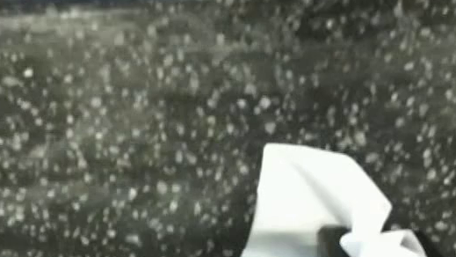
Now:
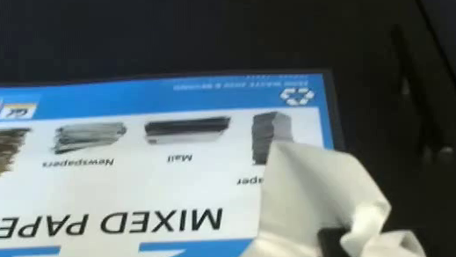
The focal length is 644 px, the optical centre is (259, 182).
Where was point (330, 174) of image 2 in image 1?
moved
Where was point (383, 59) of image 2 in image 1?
out of view
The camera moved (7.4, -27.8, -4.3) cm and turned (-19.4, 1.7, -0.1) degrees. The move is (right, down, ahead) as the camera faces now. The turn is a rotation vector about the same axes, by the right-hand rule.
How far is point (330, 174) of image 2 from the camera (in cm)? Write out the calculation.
Match in image 1: it moved, so can't triangulate
Depth by eye: about 16.6 cm
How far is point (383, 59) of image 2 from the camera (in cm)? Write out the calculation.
Match in image 1: out of view, so can't triangulate
Depth by eye: about 52.0 cm
